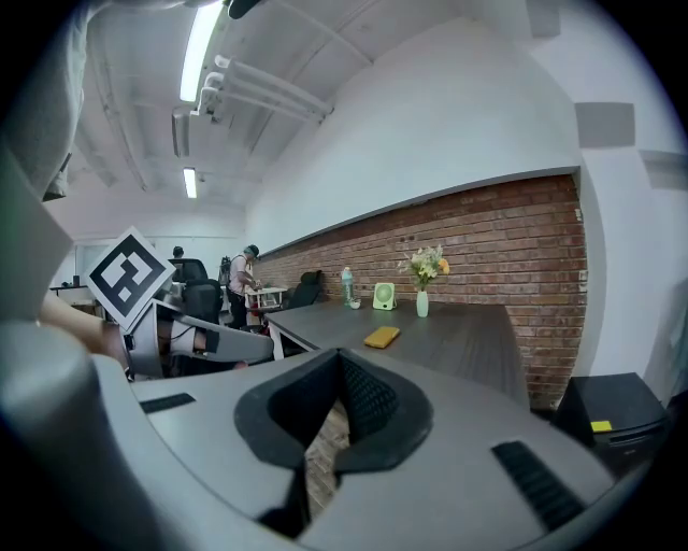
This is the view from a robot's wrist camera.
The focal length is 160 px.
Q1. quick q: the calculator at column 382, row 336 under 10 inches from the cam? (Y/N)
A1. N

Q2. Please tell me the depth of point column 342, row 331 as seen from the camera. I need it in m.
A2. 0.658 metres

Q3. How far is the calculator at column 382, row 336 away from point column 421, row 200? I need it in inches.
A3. 35.1 inches

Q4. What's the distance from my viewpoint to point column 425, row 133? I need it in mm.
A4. 788 millimetres

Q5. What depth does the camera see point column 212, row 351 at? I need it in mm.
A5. 113 millimetres

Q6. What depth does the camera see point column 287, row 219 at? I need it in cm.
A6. 215.0 centimetres

